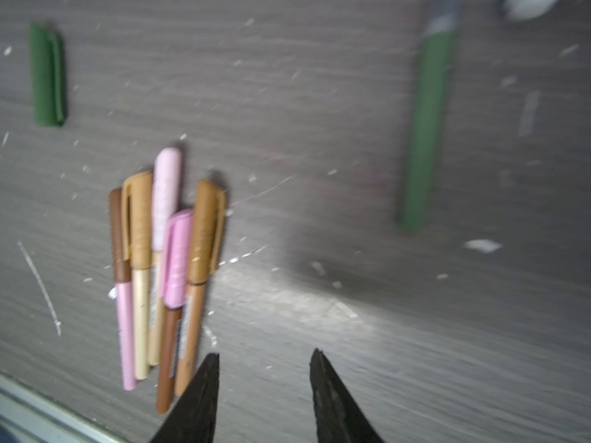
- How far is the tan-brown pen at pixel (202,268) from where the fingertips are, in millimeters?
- Roughly 71 millimeters.
